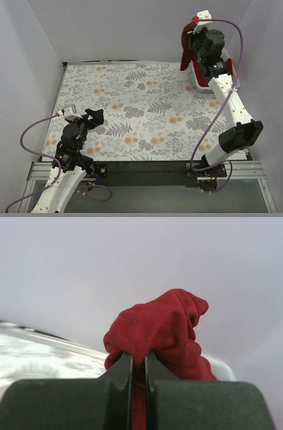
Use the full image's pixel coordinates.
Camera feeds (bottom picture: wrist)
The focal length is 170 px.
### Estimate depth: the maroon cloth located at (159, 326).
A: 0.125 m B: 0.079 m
A

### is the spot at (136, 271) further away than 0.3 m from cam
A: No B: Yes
B

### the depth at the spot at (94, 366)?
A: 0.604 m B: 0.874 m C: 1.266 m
A

